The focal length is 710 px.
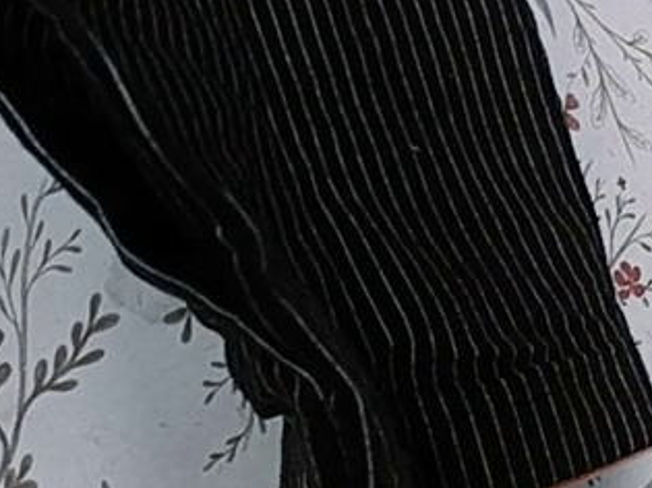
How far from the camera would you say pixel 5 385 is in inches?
5.81

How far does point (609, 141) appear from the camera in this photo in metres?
0.215

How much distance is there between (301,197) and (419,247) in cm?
3.2

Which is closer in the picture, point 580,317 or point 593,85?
point 580,317

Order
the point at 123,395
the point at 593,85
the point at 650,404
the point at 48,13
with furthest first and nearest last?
1. the point at 593,85
2. the point at 650,404
3. the point at 123,395
4. the point at 48,13

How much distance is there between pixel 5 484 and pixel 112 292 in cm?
5.2

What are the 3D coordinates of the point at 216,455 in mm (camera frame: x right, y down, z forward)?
(-26, 50, 159)

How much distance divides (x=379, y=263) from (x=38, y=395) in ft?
0.285

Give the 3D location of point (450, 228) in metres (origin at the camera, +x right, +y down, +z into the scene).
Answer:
(0.032, -0.004, 0.180)

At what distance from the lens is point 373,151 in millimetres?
180

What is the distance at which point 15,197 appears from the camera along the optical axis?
15.7 cm

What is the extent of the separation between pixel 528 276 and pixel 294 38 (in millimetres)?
89

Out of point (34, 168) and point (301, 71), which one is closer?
point (34, 168)

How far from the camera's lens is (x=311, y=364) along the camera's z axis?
0.327 ft

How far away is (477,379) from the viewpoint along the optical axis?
0.541 feet

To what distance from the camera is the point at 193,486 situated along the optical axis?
0.511 ft

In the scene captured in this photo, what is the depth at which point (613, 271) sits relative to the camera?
20.4 centimetres

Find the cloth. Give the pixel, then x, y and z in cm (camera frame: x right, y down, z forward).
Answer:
(292, 79), at (-0.9, -4.3, 17.9)
